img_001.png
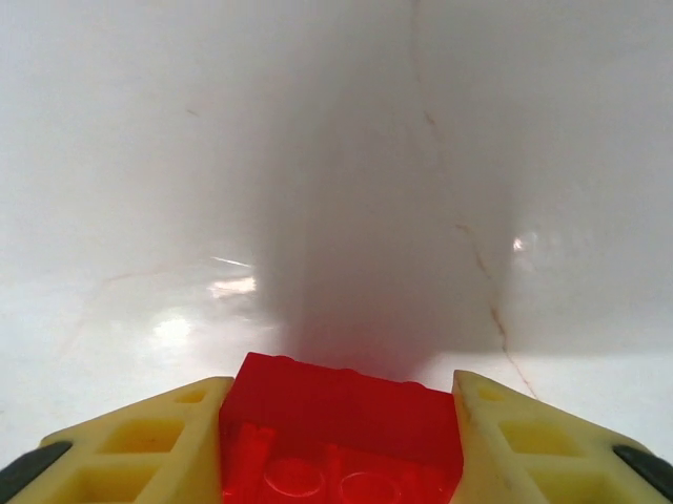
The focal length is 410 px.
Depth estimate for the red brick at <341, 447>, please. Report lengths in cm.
8.0 cm.
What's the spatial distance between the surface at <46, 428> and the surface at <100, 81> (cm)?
The distance is about 12.4 cm.
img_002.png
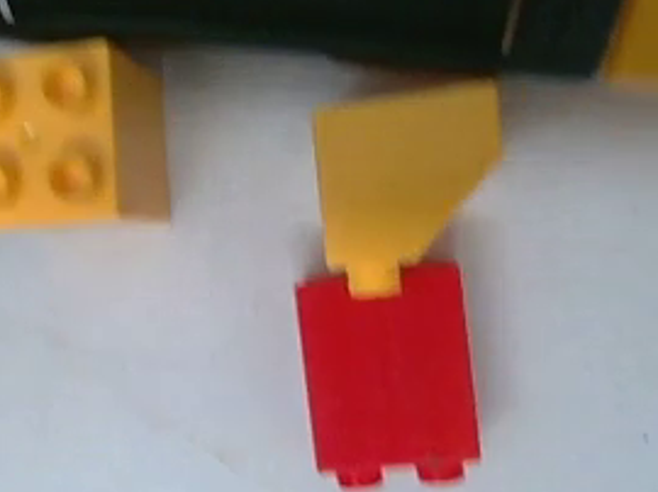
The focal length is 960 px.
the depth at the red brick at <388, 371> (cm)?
I'd estimate 18.8 cm.
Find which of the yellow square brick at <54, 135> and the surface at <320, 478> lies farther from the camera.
The farther one is the surface at <320, 478>.
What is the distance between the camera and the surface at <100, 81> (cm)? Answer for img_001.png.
9.1 cm, roughly.
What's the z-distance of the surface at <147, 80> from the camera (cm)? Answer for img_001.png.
Roughly 8.9 cm.
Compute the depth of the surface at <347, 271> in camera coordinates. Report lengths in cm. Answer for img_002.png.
It's roughly 19.1 cm from the lens.
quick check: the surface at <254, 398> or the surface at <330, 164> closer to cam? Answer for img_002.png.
That's the surface at <330, 164>.
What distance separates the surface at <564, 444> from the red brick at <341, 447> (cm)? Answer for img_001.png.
About 3.9 cm, straight-line.
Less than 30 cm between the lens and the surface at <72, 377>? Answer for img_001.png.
yes
